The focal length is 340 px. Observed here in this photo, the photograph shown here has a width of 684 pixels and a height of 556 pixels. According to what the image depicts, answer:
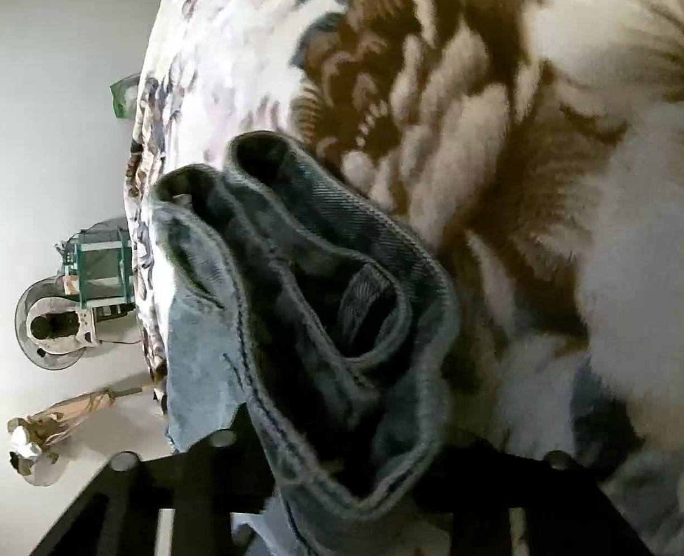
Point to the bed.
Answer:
(620, 242)

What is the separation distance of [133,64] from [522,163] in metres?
2.009

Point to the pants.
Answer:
[321, 308]

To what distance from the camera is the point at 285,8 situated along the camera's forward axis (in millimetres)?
166

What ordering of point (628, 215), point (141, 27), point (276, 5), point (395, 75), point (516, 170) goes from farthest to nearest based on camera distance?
point (141, 27) → point (276, 5) → point (395, 75) → point (516, 170) → point (628, 215)

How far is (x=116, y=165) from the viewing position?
1473 mm

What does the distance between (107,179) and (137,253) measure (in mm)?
1333

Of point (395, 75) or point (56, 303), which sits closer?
point (395, 75)

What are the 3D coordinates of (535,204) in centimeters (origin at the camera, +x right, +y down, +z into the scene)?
(5.7, -2.2, 8.8)

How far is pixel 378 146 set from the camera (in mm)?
129

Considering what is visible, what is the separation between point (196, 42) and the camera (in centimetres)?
28.8

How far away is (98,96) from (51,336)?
49.56 inches

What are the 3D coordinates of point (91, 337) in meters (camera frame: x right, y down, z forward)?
(-1.227, 0.286, 1.319)

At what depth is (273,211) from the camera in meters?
0.129

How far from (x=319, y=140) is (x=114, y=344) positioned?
6.339ft

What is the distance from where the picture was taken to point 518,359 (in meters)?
0.096

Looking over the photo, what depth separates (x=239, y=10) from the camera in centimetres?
21.1

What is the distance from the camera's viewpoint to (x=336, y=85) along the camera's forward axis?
0.142 metres

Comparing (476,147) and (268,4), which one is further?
(268,4)
